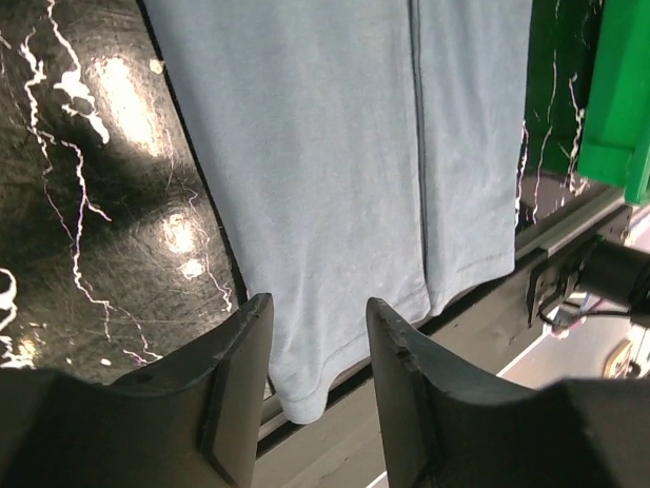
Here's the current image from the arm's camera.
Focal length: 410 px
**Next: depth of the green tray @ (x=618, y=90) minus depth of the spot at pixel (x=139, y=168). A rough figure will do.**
16 cm

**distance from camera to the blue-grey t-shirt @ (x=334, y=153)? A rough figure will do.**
22 cm

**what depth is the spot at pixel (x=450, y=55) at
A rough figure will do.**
24 cm

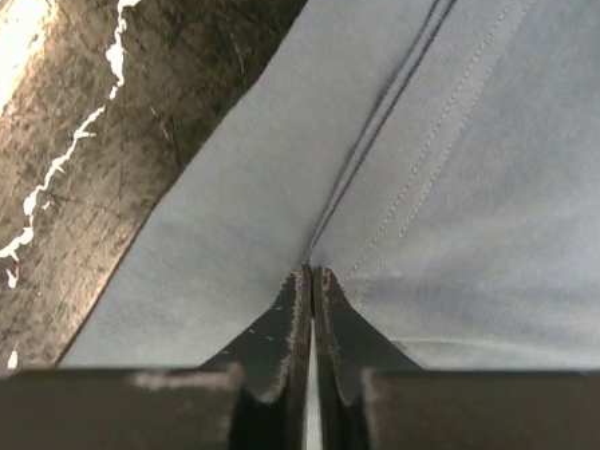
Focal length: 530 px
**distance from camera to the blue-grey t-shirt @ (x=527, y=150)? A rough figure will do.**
15 cm

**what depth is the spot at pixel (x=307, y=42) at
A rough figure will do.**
14 cm

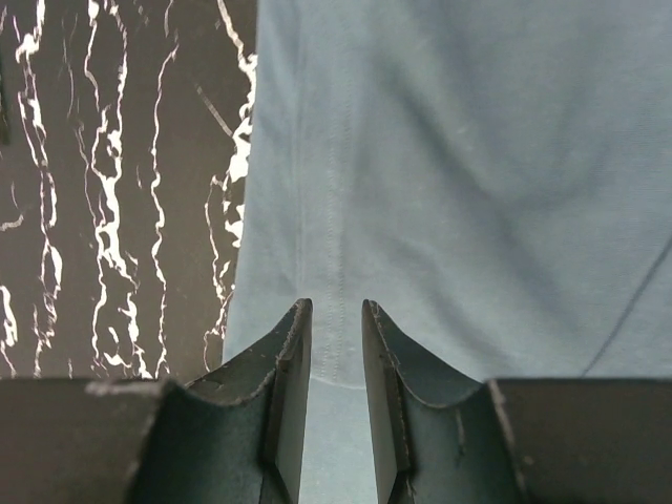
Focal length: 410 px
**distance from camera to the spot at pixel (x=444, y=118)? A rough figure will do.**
18 cm

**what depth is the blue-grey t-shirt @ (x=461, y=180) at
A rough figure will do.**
18 cm

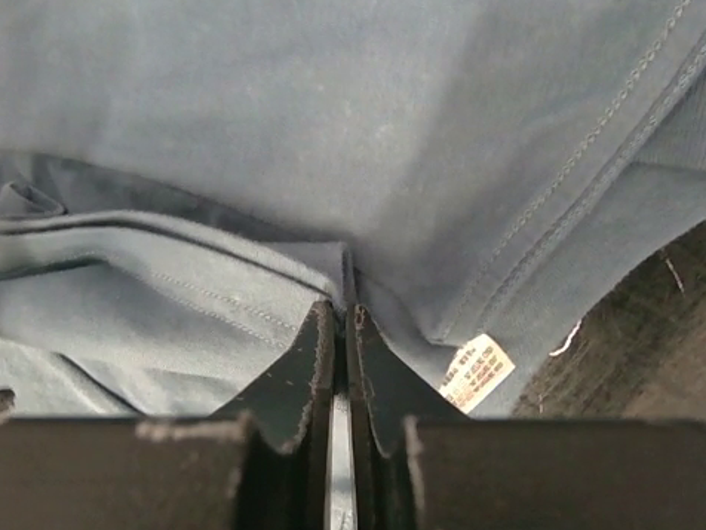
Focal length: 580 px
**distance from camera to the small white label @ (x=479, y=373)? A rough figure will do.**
16 cm

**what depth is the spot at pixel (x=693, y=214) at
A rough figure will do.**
14 cm

